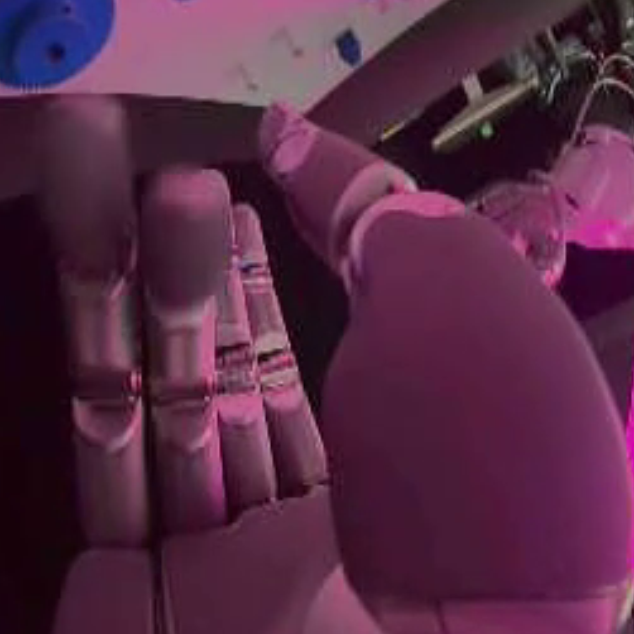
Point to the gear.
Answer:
(46, 16)

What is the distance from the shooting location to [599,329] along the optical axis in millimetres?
1928

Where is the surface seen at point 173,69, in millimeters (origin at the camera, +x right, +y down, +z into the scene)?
(-98, -131, 194)

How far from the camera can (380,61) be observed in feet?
1.162

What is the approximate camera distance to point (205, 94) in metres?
0.243

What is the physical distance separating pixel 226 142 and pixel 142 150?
0.114m

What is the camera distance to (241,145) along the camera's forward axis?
0.399 meters

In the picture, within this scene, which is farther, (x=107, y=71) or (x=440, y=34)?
(x=440, y=34)

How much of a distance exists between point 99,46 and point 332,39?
20.5 centimetres

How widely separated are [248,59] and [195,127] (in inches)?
3.82

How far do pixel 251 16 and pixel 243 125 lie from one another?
172 mm

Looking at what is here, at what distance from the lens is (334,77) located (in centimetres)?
33.4

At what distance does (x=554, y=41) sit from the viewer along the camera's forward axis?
947 mm

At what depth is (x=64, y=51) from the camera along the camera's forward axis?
108mm

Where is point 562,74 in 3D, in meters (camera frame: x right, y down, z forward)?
(0.971, -0.767, 1.005)

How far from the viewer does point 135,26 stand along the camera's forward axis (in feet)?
0.466
